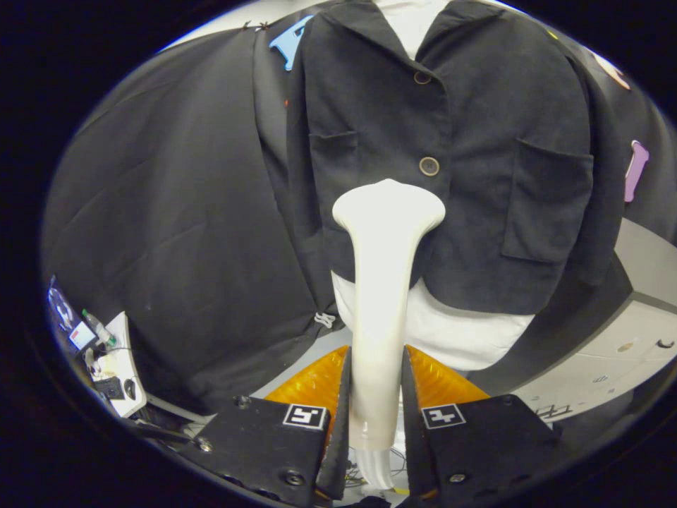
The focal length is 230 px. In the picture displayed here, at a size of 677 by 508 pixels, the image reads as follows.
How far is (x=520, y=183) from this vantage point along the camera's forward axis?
0.126 meters

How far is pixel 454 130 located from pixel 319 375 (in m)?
0.214

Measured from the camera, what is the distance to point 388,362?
10.6 cm

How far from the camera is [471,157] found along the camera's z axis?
14.1cm

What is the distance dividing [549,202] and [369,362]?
0.616 ft

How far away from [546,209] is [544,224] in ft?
0.047

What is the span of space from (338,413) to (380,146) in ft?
0.707

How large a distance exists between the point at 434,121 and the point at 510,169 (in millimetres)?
77

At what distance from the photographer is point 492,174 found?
0.448ft

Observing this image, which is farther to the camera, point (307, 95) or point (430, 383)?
point (307, 95)

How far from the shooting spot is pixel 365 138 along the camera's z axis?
182mm

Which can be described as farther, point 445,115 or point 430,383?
point 445,115

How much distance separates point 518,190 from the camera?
0.128 m

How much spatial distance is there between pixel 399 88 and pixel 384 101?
0.020 metres

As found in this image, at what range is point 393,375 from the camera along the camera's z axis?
103 millimetres

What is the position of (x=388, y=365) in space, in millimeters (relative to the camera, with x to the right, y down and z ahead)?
(24, 69, 106)

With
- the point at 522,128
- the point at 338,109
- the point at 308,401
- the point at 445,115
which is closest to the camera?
the point at 308,401

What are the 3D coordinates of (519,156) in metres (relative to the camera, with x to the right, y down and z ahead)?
(0.132, -0.089, 0.116)

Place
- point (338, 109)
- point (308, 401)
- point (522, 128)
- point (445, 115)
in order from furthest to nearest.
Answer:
point (338, 109)
point (445, 115)
point (522, 128)
point (308, 401)

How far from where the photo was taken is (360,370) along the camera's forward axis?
107 mm

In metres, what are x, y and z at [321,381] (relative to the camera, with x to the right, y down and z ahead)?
(-0.011, 0.069, 0.093)

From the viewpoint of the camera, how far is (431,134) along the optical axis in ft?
0.494
